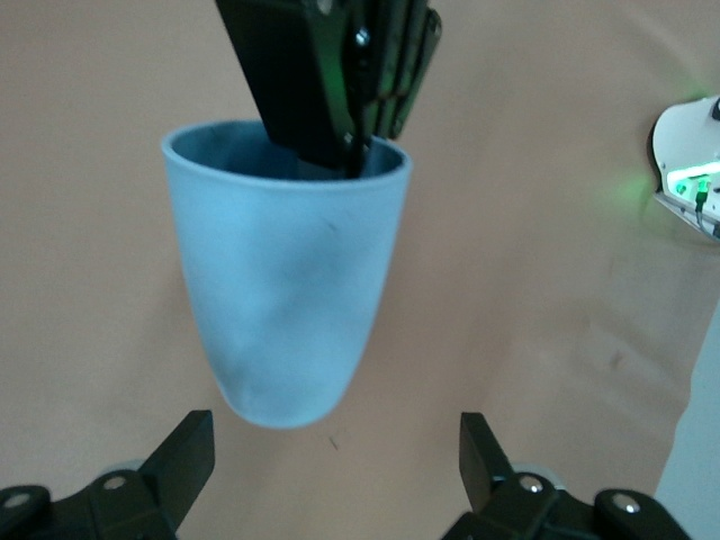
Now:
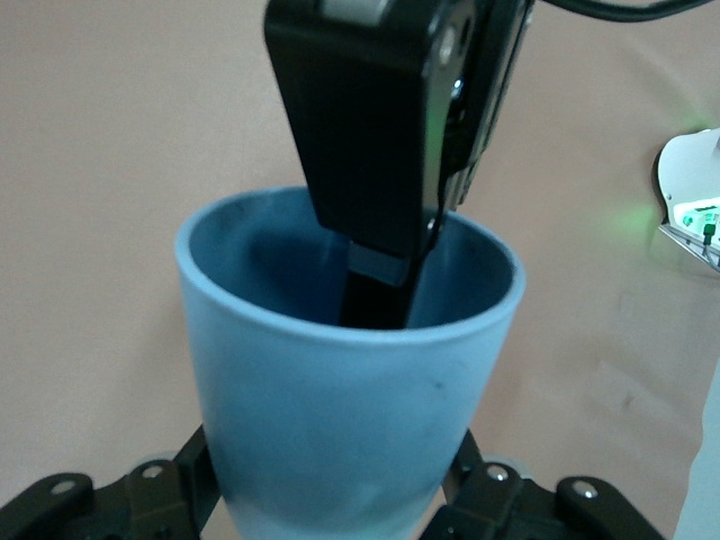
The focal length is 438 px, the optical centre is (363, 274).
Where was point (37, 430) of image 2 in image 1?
[75, 369]
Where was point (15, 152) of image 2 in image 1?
[49, 126]
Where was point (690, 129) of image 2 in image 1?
[687, 99]
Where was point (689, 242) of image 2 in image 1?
[683, 210]
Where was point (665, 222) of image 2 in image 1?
[659, 190]
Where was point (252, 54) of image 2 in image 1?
hidden
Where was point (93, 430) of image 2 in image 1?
[122, 371]
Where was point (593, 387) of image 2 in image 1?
[582, 347]
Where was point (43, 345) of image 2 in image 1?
[77, 297]
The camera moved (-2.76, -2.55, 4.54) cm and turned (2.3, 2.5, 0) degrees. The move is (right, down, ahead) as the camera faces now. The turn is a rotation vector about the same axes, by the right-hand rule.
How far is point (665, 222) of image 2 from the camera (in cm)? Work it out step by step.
Match in image 1: (659, 190)
Lens distortion: small
Corrected for the turn = (659, 190) rotated by (-2.3, -2.5, 0) degrees = (630, 210)
Parallax in x = 630 - 665 = -35 px
Pixels from centre = 630 - 363 = 267 px
Depth = (focal length * move right - pixels from centre * move ahead) / parallax = (438 * (-2.76) - 267 * 4.54) / (-35) = (-1208.88 - 1212.18) / (-35) = -2421.06 / (-35) = 69.2 cm
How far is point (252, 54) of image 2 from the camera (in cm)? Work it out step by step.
Match in image 1: hidden, so can't triangulate
Depth ~ 50.2 cm
